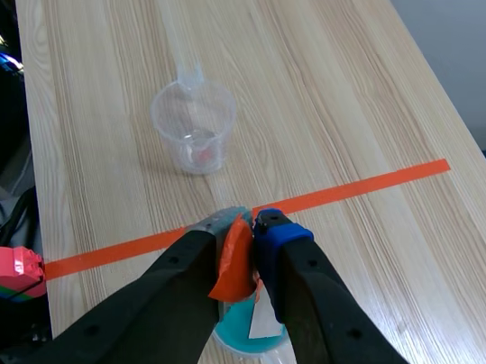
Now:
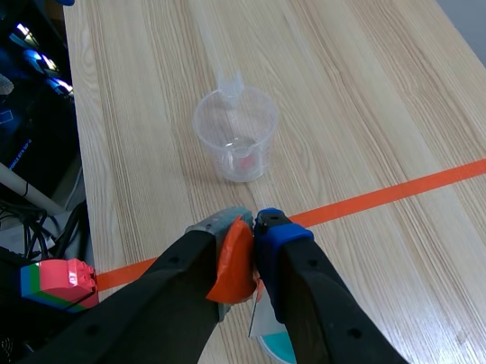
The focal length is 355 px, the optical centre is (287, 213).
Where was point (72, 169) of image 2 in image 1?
[21, 153]
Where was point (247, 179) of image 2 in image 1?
[205, 172]
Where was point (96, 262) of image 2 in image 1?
[45, 251]
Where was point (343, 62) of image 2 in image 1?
[305, 61]
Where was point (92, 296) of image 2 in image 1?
[39, 285]
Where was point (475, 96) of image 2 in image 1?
[426, 103]
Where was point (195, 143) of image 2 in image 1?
[153, 133]
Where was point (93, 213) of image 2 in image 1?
[43, 200]
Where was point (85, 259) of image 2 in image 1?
[33, 246]
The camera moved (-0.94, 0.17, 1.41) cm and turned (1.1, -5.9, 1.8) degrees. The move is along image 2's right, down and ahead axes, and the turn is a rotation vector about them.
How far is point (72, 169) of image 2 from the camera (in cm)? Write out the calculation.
Match in image 1: (21, 153)
Lens distortion: too large to triangulate
Depth by eye: about 126.5 cm
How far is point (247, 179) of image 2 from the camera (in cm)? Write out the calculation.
Match in image 1: (205, 172)
Lens distortion: small
Corrected for the turn = (205, 172) rotated by (-1.1, 5.9, -1.8) degrees = (242, 182)
Shift in x = 242 - 247 = -5 px, too small to triangulate
Depth by eye: about 44.7 cm
